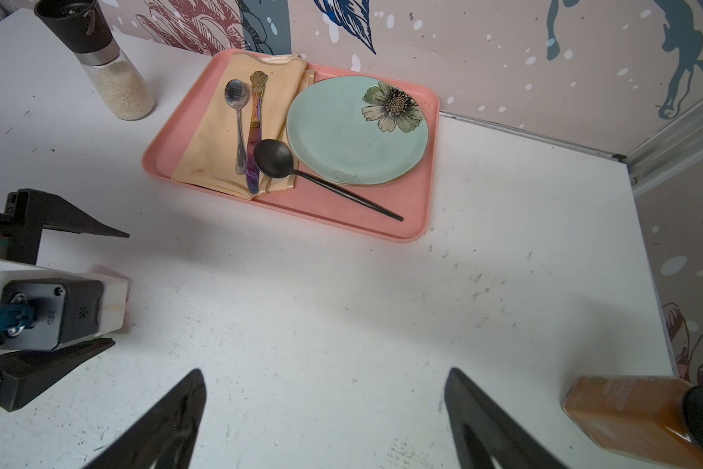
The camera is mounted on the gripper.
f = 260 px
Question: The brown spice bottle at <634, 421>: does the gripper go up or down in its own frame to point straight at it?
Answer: Down

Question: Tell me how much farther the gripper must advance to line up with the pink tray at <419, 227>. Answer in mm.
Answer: 232 millimetres

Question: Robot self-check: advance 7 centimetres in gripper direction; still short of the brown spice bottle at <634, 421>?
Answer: No

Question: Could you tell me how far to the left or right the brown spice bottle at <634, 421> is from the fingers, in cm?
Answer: Right 22.4 centimetres

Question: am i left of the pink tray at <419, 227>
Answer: Yes

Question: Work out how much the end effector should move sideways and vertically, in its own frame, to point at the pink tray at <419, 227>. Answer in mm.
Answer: Right 112 millimetres and down 52 millimetres

